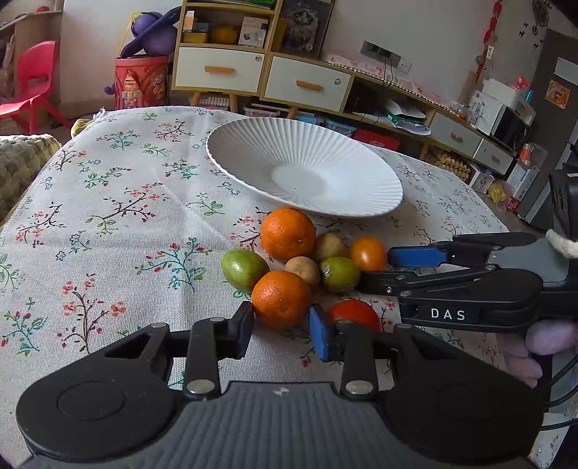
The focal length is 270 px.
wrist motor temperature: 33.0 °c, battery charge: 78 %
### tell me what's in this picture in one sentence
a black gripper is reaching over a table with a floral covering, where a group of small round fruit-like items sits in front of a white plate, with shelves and drawers in the background.

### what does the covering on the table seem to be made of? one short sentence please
it looks like it's made of fabric or a thin cloth-like sheet.

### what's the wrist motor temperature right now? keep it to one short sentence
the wrist motor temperature is 33.0 °c.

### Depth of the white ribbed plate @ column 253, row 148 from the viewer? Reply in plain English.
The range from the camera to the white ribbed plate @ column 253, row 148 is 0.292 metres.

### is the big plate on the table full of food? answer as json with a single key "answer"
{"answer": "no"}

